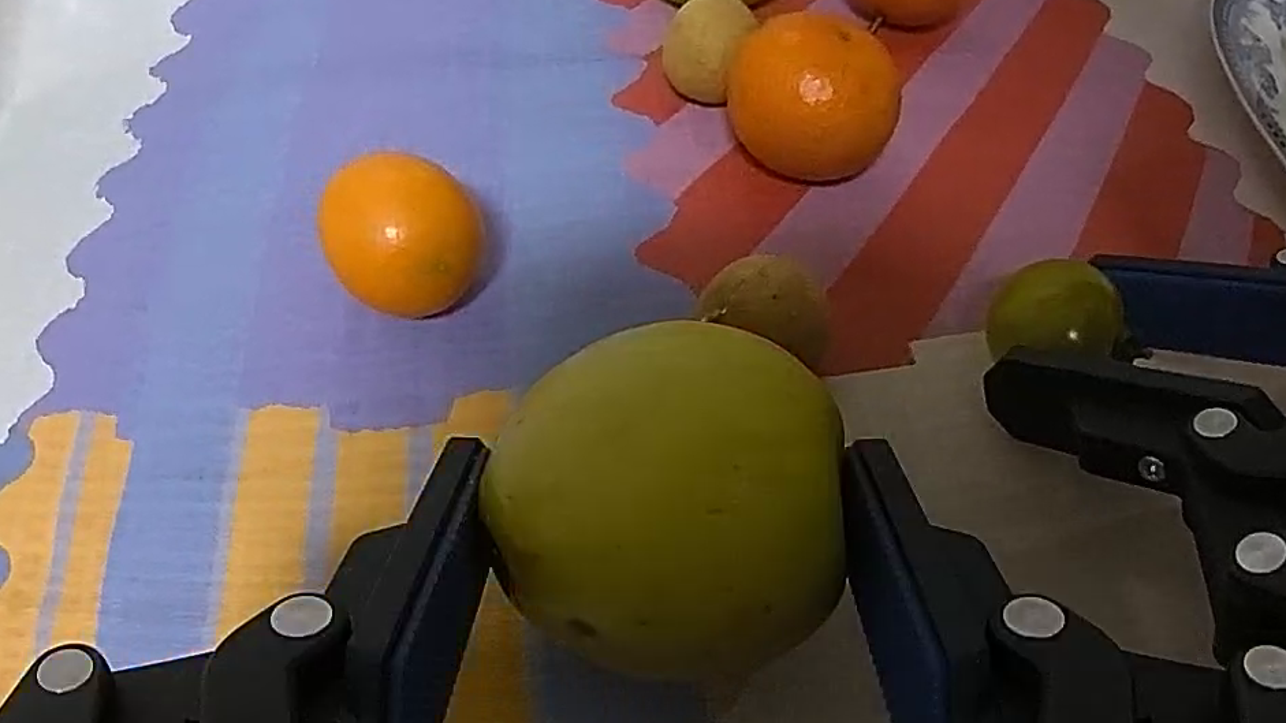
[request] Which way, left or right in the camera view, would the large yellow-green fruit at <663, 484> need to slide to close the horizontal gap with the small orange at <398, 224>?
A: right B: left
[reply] B
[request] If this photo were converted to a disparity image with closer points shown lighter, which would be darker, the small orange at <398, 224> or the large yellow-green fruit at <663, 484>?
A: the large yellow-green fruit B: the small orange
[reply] B
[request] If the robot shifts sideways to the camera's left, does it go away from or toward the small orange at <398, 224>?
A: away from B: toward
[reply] B
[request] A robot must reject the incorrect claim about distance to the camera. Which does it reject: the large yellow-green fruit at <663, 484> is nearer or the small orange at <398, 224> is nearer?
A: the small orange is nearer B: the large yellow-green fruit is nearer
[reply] A
